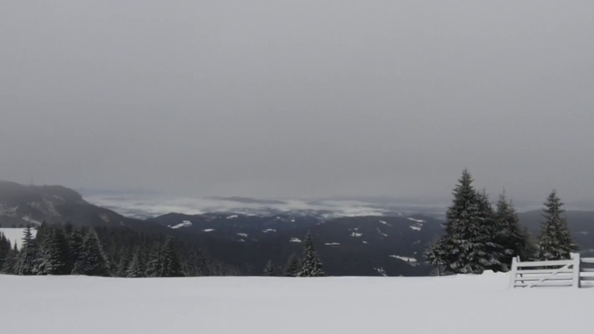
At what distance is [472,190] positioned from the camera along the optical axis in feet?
151

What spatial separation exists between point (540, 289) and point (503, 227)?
34.3 metres

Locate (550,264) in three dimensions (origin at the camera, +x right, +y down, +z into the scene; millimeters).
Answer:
(11068, 4232, 20551)

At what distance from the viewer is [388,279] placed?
3386cm

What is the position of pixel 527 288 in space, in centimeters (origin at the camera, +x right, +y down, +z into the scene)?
(957, 503, 1950)

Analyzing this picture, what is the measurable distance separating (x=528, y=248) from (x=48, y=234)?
224 ft

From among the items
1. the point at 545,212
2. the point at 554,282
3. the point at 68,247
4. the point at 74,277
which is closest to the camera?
the point at 554,282

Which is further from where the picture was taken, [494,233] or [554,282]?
[494,233]

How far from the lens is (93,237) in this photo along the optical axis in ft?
252

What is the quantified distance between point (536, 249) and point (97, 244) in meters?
64.3

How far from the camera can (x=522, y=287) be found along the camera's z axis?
20.3 meters

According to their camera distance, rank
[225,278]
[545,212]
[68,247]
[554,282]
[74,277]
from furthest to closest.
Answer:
[68,247]
[545,212]
[74,277]
[225,278]
[554,282]

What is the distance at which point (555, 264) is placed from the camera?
20050 mm

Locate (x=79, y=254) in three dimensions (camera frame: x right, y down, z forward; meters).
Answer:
(-34.48, 13.89, 74.26)

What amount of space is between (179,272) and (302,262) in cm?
2659

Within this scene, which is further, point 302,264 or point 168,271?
point 168,271

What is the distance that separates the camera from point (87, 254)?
74084mm

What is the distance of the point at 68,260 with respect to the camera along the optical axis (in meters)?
73.4

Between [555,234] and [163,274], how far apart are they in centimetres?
5568

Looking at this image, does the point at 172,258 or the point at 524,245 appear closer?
the point at 524,245

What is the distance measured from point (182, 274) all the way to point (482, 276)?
188 feet

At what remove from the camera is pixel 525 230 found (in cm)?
5466

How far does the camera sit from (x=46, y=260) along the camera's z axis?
231 ft
